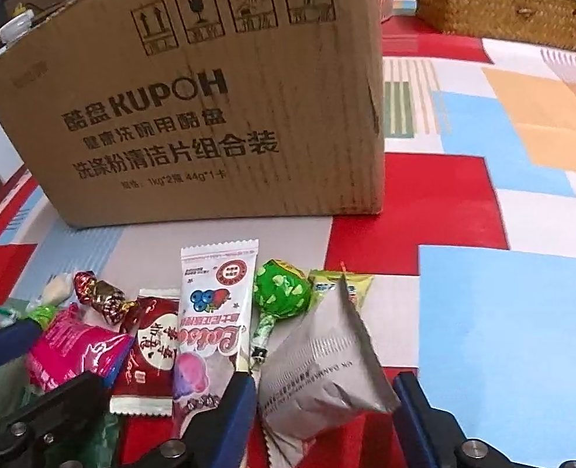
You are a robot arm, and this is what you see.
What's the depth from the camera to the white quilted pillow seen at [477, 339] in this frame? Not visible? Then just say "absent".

absent

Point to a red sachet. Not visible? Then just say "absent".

[154, 354]

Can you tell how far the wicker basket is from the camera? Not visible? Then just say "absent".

36.2 centimetres

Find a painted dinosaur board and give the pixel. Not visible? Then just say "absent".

absent

